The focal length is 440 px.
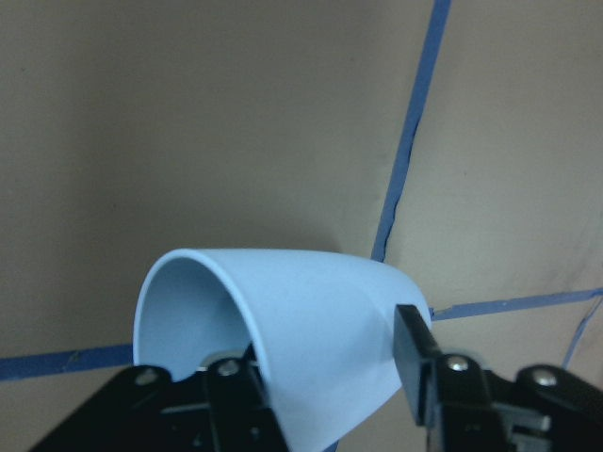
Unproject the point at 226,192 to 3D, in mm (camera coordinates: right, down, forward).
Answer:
(-33, -15, 187)

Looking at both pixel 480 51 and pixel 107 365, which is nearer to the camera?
pixel 107 365

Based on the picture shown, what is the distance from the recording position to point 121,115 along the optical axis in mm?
159

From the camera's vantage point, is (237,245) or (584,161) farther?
(584,161)

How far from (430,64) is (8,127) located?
0.185 meters

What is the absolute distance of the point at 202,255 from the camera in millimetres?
149

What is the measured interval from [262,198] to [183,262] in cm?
4.7

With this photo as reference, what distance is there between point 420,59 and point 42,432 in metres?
0.239

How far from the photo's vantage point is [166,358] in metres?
0.185

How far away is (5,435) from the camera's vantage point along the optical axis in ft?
0.562

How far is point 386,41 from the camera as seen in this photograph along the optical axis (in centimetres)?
20.6

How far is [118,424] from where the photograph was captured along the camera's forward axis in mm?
98

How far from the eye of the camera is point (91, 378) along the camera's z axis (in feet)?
0.609

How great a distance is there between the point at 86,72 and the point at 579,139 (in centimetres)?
30.2

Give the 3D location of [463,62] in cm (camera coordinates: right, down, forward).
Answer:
(8.4, -8.7, 23.0)

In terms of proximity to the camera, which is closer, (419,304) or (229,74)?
(229,74)

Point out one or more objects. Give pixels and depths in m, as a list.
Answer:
- cup [312,320]: 0.143 m

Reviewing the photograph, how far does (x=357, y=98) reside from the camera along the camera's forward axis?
0.206 meters
